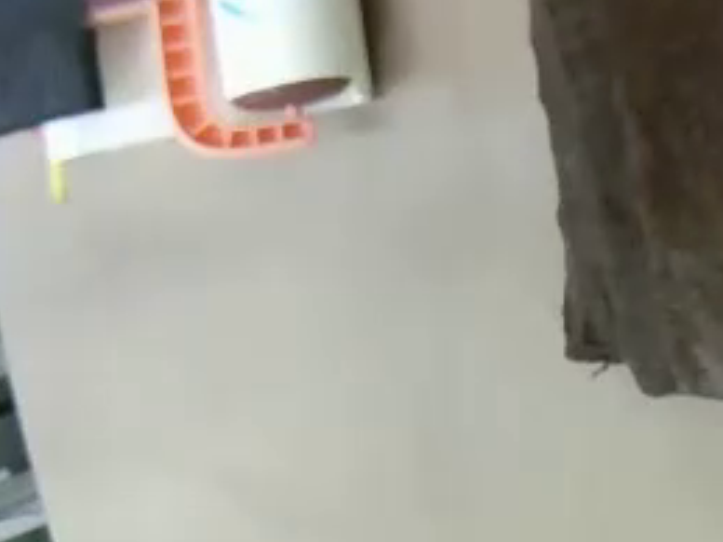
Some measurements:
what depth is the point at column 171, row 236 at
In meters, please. Roughly 0.502 meters.
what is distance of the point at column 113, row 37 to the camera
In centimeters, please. Roughly 34.2 centimeters.
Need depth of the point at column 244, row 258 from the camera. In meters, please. Roughly 0.453 meters.
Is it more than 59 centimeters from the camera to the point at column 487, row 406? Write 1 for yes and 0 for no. 0
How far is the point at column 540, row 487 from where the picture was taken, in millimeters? Roughly 336 millimeters.
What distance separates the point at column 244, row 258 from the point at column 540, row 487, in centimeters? Roughly 18.0 centimeters.
